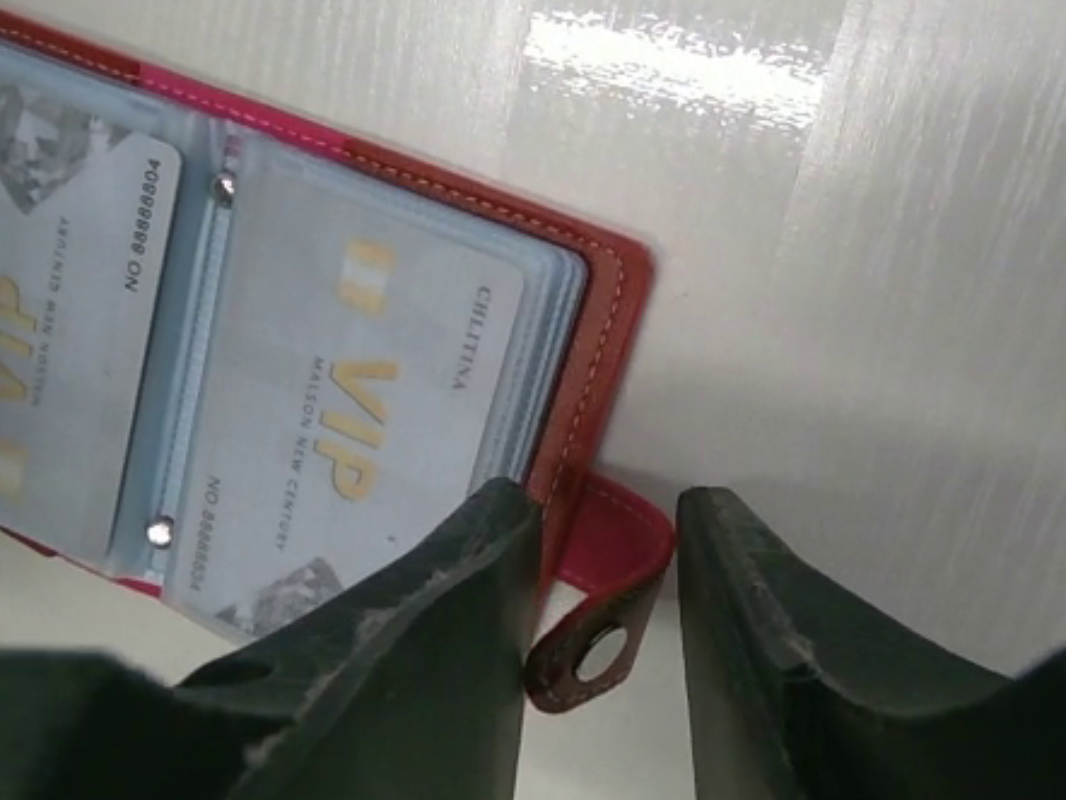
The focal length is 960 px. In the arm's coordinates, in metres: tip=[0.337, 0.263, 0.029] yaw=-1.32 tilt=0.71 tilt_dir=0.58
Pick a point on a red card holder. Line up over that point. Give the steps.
Red card holder: at (608, 543)
Going straight down, the gripper lands at: (631, 482)
Offset right in the image ≈ -0.004 m
Offset up in the image ≈ -0.011 m
Image right, in the arm's axes = (cos(yaw), sin(yaw)) = (cos(-1.32), sin(-1.32)) = (0.248, -0.969)
Image up, in the arm's axes = (-sin(yaw), cos(yaw)) = (0.969, 0.248)
Move = offset right × image right + offset up × image up = -0.004 × (0.248, -0.969) + (-0.011) × (0.969, 0.248) = (-0.012, 0.001) m
Target = tip + move = (0.337, 0.263) + (-0.012, 0.001) = (0.325, 0.264) m
Length of the move = √((-0.012)² + 0.001²) = 0.012 m
Lined up before the move (within 0.02 m)? 0.012 < 0.02, so yes
